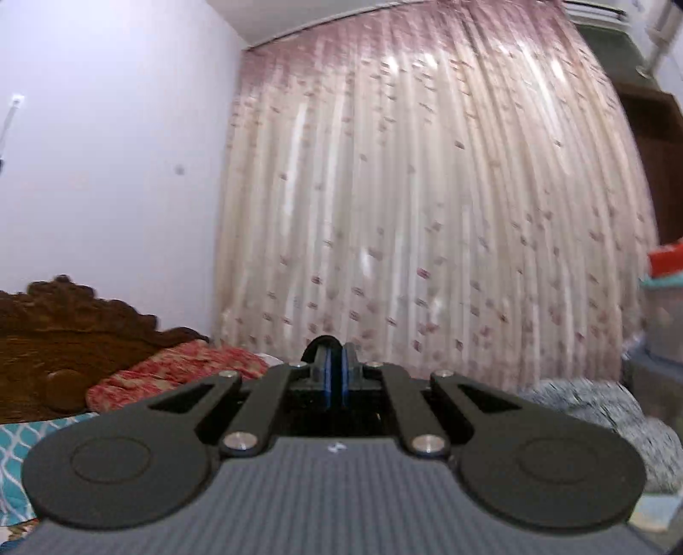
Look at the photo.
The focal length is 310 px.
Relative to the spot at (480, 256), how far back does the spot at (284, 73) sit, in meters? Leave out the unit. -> 0.42
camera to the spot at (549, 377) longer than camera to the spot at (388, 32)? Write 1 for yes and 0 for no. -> 0
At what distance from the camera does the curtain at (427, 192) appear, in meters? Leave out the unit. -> 1.30
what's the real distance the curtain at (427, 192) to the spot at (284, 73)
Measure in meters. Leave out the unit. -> 1.13
